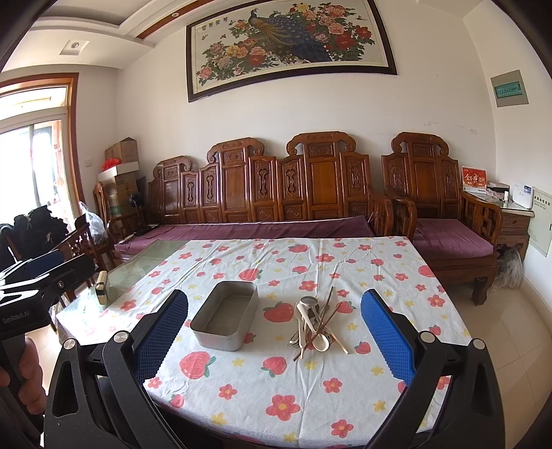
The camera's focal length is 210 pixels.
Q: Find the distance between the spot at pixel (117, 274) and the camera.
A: about 80.0 cm
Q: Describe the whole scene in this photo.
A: A table with a white cloth printed with red fruit and flowers stands in a bright, high-ceilinged room, holding an empty rectangular container and a cluster of utensils. Behind it are carved dark wooden seats with purple cushions, and a large framed picture of a peacock and flowers hangs above. Black and blue gripper fingers reach in from the bottom, and a hand is visible at the lower left.
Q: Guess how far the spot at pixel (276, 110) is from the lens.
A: about 147.6 cm
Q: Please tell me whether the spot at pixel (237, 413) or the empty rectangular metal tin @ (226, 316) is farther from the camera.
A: the empty rectangular metal tin @ (226, 316)
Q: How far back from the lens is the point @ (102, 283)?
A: about 59.7 cm
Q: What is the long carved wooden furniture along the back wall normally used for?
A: Sitting on
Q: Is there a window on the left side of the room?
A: Yes, there is.
